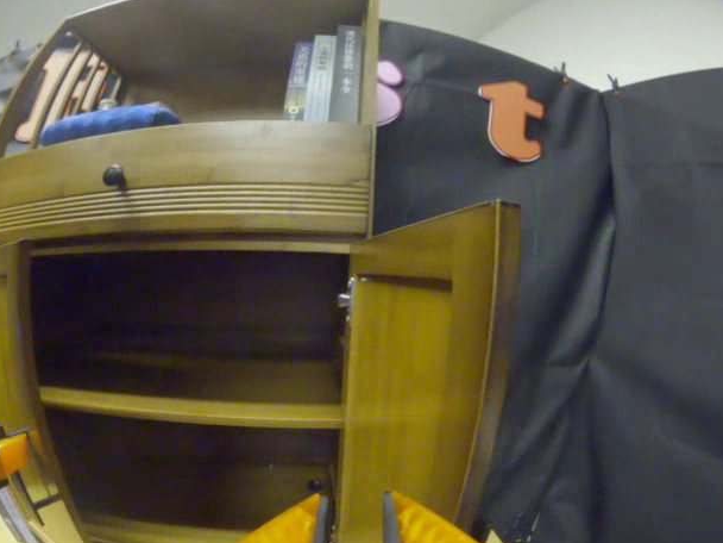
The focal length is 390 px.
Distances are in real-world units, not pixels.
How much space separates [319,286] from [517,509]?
867 millimetres

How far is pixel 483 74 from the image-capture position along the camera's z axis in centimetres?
87.9

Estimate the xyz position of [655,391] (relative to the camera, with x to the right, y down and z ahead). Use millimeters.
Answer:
(642, 251, 605)

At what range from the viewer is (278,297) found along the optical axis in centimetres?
70.1

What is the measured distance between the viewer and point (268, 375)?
556mm

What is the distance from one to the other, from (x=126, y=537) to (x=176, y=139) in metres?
0.639

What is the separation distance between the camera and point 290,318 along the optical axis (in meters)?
0.702

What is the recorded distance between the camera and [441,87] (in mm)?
866

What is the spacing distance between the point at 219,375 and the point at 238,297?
0.646ft

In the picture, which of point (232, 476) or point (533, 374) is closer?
point (232, 476)

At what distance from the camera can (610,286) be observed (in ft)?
2.689

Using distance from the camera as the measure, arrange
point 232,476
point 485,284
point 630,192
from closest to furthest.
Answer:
point 485,284
point 232,476
point 630,192

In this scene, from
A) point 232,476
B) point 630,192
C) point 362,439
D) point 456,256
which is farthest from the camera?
point 630,192

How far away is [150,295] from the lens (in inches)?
25.90

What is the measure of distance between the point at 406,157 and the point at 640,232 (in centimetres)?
59.8

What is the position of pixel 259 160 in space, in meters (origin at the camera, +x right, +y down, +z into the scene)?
(-0.103, -0.135, 0.375)

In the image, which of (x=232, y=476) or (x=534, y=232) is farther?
(x=534, y=232)

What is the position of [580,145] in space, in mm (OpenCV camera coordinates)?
(590, -420, 875)

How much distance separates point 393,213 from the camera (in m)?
0.818

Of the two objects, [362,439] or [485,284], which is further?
[362,439]

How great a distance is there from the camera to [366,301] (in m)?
0.314

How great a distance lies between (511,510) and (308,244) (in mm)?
977

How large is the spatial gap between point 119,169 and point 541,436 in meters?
1.050
